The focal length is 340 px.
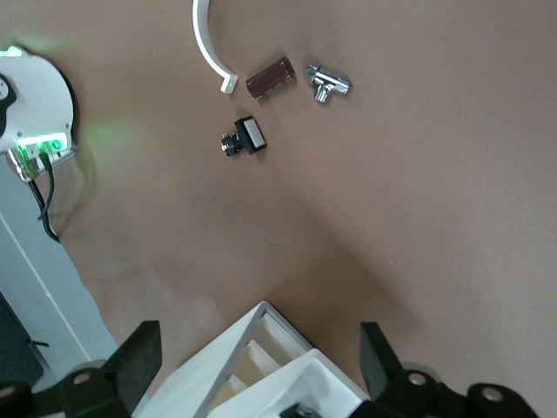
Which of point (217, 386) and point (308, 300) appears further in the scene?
point (308, 300)

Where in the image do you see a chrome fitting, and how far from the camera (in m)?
[326,81], 0.420 m

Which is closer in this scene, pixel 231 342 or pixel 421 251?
pixel 421 251

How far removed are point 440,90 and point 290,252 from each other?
0.314 m

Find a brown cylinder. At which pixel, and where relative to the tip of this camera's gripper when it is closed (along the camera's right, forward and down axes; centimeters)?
(270,77), offset (-0.4, 27.6, -23.8)

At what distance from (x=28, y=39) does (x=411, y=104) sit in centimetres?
64.7

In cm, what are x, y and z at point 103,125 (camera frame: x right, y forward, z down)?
(-31.6, 59.4, -15.4)

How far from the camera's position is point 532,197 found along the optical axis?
1.328 ft

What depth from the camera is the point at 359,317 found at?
548mm

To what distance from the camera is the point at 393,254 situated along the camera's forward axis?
0.491 m

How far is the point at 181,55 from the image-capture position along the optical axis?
0.497 meters

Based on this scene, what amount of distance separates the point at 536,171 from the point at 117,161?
0.638m

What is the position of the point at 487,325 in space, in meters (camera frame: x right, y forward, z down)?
(0.296, 0.479, 0.161)

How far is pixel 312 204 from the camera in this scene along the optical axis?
507 millimetres

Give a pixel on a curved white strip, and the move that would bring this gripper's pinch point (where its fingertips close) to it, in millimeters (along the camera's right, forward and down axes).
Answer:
(205, 48), offset (-93, 297, -288)

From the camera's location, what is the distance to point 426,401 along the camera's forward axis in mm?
96

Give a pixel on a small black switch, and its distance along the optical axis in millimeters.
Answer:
[244,138], 472 millimeters

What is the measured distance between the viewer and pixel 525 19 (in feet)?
1.154

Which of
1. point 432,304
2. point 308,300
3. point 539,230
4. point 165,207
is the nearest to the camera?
point 539,230

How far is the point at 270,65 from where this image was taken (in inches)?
17.10

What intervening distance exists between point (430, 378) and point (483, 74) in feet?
1.276
